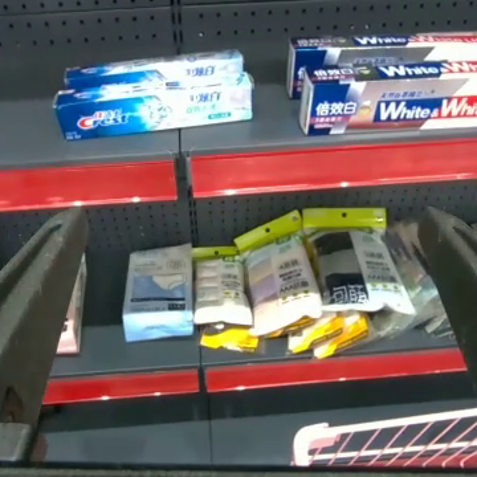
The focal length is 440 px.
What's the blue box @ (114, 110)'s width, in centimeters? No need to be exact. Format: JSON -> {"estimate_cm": 5}
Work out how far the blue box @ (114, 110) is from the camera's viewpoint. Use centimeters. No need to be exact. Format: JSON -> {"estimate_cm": 44}
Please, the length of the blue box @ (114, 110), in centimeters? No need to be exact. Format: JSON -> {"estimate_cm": 19}
